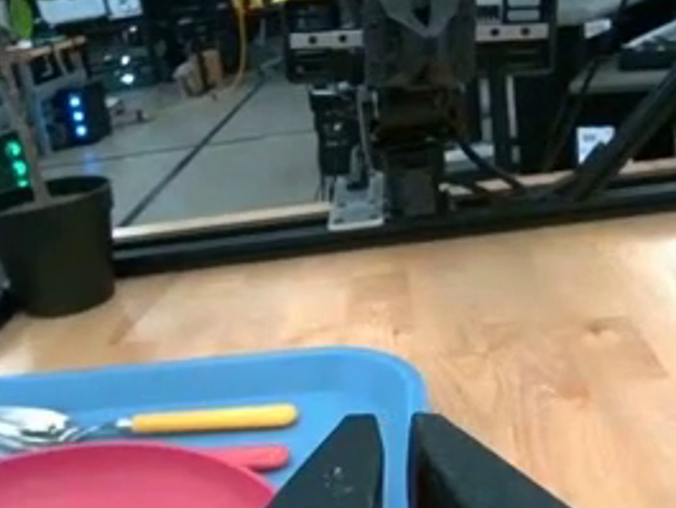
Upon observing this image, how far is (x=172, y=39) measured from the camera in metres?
6.026

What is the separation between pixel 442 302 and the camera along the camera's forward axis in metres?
0.612

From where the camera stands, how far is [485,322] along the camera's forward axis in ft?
1.858

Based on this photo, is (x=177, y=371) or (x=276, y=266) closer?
(x=177, y=371)

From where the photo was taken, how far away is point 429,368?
51.6 cm

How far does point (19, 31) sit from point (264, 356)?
330 mm

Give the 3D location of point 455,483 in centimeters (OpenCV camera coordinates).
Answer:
(1.2, 2.3, 8.3)

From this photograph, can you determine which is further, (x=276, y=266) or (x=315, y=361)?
(x=276, y=266)

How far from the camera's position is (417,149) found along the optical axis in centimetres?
74.6

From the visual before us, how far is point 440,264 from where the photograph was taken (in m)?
0.692

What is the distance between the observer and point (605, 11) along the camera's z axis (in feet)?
3.450

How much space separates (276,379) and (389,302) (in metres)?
0.145

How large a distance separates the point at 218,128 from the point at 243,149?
0.613 meters

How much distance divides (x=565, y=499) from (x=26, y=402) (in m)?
0.346

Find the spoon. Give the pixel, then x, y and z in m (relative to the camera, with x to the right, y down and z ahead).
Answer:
(131, 422), at (-0.126, 0.103, 0.494)

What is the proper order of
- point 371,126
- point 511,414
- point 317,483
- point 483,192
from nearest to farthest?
1. point 317,483
2. point 511,414
3. point 371,126
4. point 483,192

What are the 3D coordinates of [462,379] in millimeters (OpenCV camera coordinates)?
(75, 76, 495)

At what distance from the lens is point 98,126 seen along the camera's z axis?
5629mm
